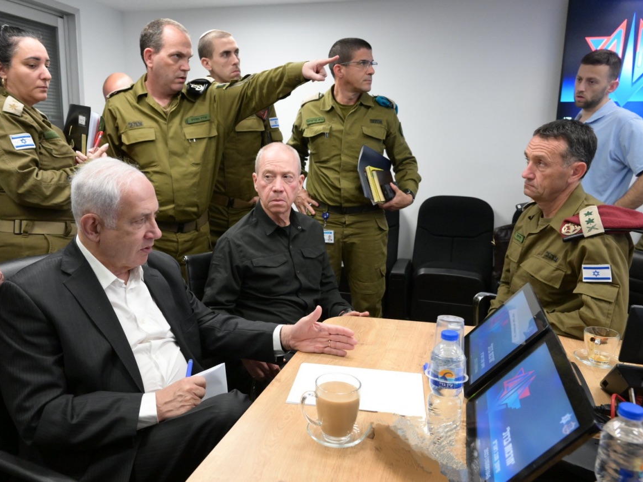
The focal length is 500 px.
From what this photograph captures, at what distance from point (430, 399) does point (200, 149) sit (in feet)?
6.13

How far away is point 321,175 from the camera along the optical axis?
10.6 ft

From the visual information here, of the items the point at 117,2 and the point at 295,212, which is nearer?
the point at 295,212

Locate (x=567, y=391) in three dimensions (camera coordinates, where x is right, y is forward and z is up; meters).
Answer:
(0.38, 0.78, -0.23)

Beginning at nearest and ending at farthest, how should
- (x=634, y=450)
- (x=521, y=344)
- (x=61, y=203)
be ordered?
(x=634, y=450) → (x=521, y=344) → (x=61, y=203)

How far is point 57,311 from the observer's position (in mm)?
1268

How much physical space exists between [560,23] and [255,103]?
263 cm

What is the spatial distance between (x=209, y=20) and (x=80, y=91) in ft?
4.46

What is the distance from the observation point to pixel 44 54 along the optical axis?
2308 millimetres

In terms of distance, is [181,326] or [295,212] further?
[295,212]

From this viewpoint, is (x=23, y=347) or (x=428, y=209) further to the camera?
(x=428, y=209)

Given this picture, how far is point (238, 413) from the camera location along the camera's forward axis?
129 centimetres

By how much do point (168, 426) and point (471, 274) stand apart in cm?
280

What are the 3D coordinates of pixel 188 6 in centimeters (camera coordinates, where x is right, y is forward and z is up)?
(-121, 450, 215)

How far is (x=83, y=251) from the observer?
1410mm

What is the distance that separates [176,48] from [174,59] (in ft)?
0.18

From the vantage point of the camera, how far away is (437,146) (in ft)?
13.8

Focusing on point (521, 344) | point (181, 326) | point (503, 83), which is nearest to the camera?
point (521, 344)

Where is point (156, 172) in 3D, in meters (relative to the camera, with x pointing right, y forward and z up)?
(-0.85, 2.53, 0.35)

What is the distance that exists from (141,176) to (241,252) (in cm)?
70

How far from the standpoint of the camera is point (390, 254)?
4141 mm

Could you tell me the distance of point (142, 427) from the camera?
1.25 metres

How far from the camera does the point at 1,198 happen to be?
2260mm
